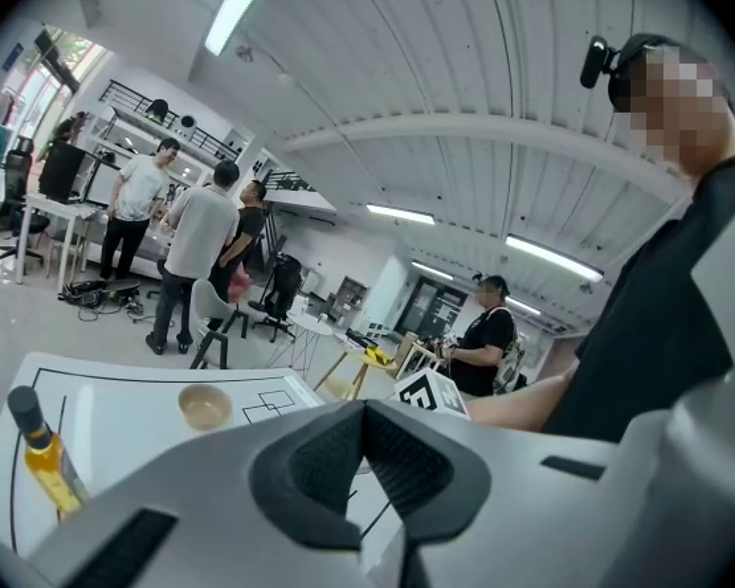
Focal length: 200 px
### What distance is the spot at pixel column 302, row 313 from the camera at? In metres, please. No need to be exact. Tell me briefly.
That's 1.8 m.

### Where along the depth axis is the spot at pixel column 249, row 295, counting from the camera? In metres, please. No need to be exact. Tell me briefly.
The depth is 3.6 m.

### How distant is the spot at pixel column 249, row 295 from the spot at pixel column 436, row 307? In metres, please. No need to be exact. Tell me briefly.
I get 4.3 m.

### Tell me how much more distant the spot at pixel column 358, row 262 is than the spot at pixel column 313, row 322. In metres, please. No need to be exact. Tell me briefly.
3.2 m, approximately.

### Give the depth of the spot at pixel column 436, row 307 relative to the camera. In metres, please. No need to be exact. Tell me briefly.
That's 4.9 m.

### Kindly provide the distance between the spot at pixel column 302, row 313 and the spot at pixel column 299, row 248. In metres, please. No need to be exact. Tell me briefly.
4.4 m or so.

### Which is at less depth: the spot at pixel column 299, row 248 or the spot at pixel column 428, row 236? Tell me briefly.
Pretty sure it's the spot at pixel column 428, row 236.

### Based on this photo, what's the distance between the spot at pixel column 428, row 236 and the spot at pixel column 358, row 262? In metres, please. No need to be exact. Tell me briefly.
Estimated: 1.8 m.

